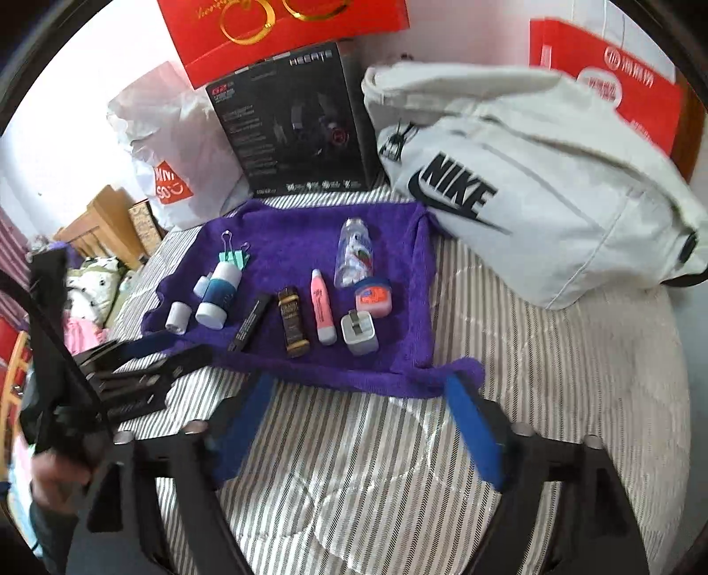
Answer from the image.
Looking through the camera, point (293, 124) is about 12.2 inches away.
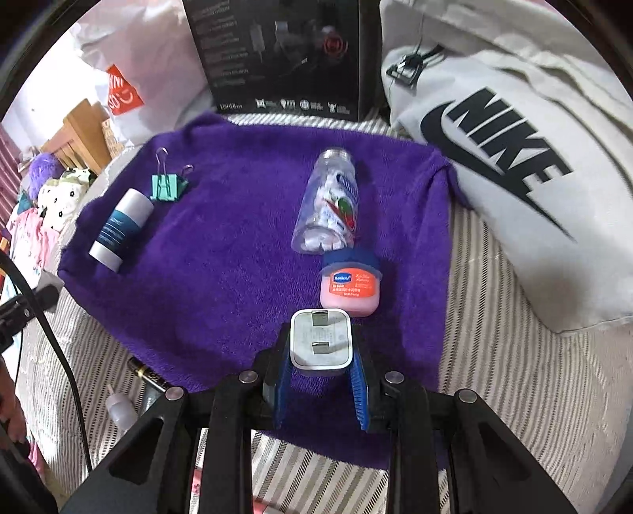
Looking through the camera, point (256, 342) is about 5.5 inches away.
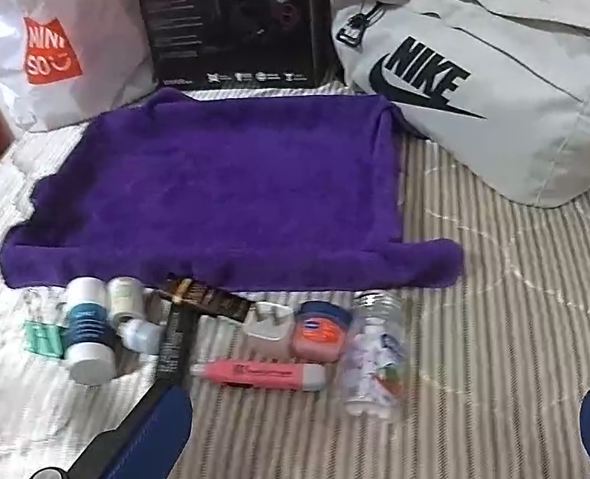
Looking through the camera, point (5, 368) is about 12.7 inches away.
